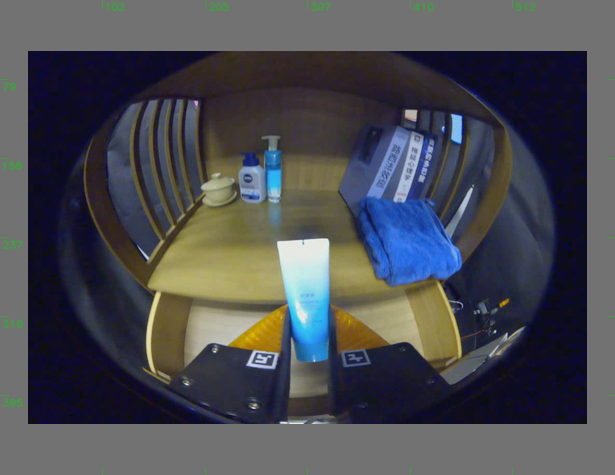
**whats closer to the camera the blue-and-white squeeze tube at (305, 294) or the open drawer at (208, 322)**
blue-and-white squeeze tube

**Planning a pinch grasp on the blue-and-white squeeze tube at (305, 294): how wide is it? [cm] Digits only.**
3.0

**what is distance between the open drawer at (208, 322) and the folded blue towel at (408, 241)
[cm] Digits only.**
39.2

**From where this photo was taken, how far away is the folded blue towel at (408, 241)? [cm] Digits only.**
22.1

